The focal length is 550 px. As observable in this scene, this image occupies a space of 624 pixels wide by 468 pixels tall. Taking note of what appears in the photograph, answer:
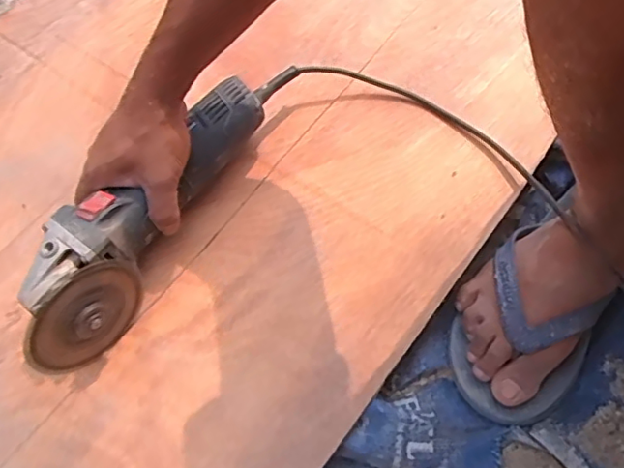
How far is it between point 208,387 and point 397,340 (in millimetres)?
158

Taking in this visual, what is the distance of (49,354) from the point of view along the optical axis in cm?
41.9

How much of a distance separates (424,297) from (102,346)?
0.879ft

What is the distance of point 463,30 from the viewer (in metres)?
0.595

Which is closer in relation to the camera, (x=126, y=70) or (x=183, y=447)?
(x=183, y=447)

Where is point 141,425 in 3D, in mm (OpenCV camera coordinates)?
(-133, 151, 433)

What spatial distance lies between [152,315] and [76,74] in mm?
300

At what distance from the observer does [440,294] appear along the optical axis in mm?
464

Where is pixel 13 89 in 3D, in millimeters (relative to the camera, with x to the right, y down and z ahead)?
(-321, -155, 597)

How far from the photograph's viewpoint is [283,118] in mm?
564

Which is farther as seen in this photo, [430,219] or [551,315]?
[430,219]

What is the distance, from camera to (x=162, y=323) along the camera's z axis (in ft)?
1.561

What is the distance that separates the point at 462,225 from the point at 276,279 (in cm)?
17.5

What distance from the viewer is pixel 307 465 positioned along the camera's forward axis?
41.4cm

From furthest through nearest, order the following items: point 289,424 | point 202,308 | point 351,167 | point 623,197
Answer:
point 351,167 > point 202,308 > point 289,424 > point 623,197

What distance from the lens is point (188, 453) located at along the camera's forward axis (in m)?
0.426

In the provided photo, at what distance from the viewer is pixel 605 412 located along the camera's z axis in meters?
0.425

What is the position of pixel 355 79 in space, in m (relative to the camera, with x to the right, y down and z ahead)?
(0.046, -0.161, 0.572)

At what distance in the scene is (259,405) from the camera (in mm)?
439

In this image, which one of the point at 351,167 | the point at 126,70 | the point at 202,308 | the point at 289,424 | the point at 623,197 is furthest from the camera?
the point at 126,70

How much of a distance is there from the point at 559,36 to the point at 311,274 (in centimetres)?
29.5

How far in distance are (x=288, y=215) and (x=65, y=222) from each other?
7.44 inches
